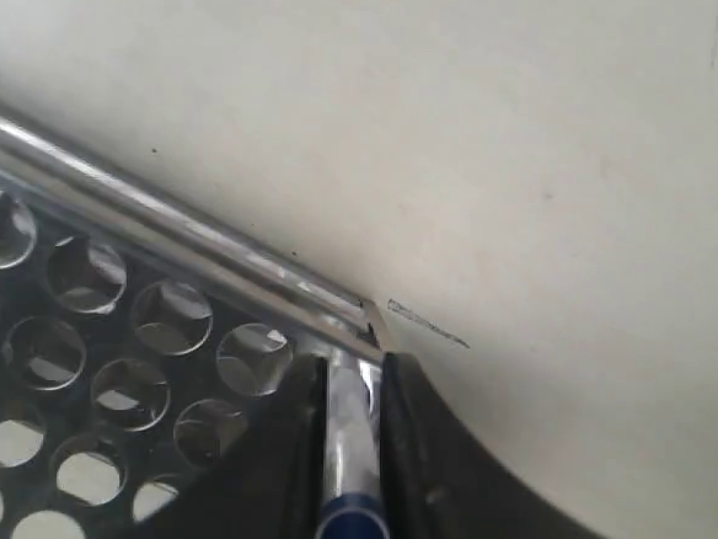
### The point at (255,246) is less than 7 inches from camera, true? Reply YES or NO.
NO.

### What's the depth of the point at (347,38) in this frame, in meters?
0.243 meters.

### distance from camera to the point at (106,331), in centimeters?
17.2 centimeters.

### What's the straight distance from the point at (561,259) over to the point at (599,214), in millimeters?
25 millimeters.

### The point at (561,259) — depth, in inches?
10.7 inches.

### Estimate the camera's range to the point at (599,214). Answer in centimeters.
26.8 centimeters.

